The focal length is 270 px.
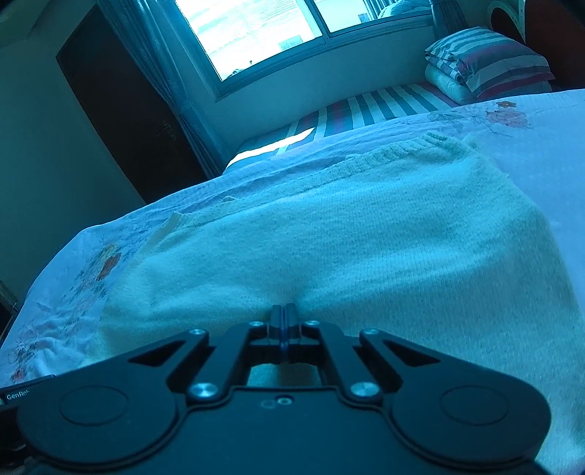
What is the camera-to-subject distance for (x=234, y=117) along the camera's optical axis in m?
1.804

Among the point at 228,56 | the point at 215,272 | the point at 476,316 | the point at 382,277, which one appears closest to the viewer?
the point at 476,316

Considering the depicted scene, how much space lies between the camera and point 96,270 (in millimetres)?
428

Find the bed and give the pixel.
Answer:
(541, 121)

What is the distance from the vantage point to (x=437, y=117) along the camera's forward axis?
0.937 ft

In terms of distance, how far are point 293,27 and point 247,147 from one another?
933 millimetres

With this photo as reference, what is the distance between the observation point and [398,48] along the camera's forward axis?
1284 millimetres

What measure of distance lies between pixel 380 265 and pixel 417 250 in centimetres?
2.4

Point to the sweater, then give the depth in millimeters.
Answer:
(329, 234), 192 millimeters

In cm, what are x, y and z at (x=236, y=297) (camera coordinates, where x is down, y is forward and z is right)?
(3.1, 17.3, -3.2)

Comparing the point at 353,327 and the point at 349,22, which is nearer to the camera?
the point at 353,327

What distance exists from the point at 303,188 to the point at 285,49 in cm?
183.1

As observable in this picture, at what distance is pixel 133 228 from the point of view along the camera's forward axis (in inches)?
19.04

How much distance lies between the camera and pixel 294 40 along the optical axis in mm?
1476

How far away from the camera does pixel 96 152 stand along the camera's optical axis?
6.580 ft

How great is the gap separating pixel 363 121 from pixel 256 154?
2.069ft

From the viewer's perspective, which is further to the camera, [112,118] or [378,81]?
[112,118]

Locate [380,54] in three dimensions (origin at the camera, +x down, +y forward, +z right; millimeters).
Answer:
(-1247, 1347, 603)

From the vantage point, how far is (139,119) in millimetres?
1859
